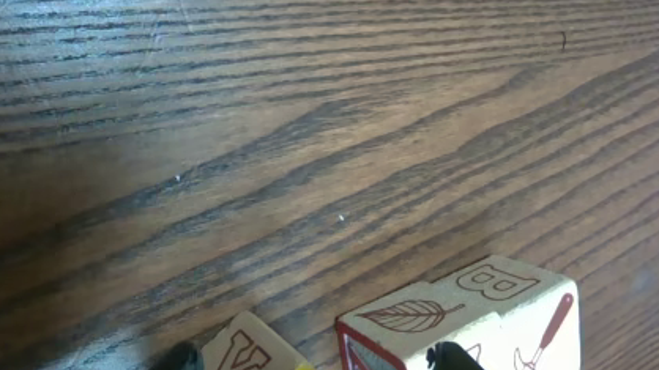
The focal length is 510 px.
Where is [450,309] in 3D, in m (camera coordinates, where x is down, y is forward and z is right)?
(0.032, 0.132, 0.031)

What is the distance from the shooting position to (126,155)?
0.104 m

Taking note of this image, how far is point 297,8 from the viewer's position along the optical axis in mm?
120

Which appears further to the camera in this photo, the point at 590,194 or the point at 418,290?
the point at 590,194

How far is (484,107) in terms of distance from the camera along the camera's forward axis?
0.514 feet

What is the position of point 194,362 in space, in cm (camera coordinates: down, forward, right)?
(3.1, 8.8, -2.3)

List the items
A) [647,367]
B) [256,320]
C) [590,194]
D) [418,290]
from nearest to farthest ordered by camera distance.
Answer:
[256,320] < [418,290] < [590,194] < [647,367]

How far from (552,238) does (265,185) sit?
11.3 cm

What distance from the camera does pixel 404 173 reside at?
14.3 cm

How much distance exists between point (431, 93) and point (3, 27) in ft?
0.338

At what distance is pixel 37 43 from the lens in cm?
9.3

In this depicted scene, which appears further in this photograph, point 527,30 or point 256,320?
point 527,30

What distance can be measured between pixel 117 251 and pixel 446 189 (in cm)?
9.3

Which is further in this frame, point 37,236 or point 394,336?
point 394,336

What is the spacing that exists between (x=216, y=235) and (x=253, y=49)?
0.043 meters

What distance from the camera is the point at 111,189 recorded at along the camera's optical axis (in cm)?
10.3

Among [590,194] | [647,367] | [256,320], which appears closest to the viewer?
[256,320]

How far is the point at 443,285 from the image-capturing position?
0.147m

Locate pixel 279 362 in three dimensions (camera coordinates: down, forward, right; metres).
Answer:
(0.036, 0.103, -0.010)

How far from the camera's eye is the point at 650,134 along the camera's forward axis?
0.207 metres

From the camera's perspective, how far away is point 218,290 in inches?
4.66

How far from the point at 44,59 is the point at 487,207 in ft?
0.419

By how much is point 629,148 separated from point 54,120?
0.198m
